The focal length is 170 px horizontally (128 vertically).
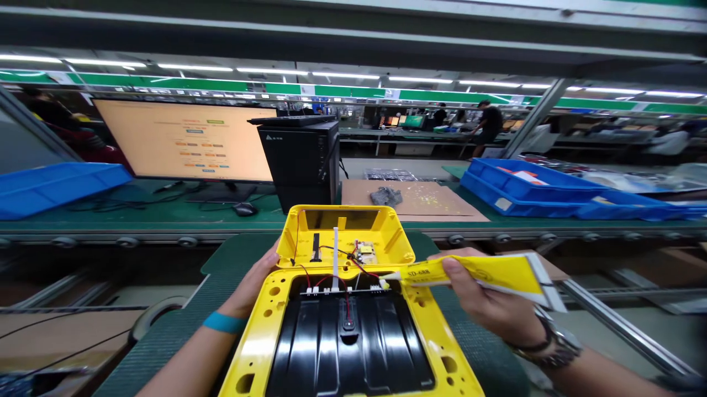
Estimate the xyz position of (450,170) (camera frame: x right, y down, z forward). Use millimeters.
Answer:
(1284, -499, 2224)

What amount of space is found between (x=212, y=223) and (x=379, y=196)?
582mm

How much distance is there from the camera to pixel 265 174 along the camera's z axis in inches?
24.63

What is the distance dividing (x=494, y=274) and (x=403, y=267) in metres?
0.094

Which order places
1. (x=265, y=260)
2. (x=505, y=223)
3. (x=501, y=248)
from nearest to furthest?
(x=265, y=260) < (x=505, y=223) < (x=501, y=248)

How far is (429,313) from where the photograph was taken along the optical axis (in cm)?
22.3

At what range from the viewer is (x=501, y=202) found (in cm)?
68.3

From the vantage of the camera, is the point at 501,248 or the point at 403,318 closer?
the point at 403,318

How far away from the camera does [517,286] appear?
137 mm

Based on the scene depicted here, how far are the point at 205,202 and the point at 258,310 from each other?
0.666m

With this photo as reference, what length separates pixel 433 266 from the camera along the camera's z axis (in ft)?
0.627

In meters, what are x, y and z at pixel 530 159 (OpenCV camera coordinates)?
(1.623, -0.486, 1.557)

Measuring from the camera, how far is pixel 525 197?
596 mm

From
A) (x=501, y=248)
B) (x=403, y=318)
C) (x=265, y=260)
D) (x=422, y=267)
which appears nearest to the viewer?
(x=422, y=267)

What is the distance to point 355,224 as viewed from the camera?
51.0 cm

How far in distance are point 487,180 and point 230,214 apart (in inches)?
40.12

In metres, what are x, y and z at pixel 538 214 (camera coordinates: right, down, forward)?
(0.693, 0.070, 0.636)

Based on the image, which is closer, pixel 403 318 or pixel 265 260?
pixel 403 318

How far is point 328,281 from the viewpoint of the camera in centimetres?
26.2

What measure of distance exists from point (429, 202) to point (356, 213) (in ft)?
1.160

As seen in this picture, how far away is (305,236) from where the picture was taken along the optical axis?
1.526ft

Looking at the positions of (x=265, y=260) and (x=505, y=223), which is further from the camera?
(x=505, y=223)

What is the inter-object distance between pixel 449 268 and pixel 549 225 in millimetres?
806
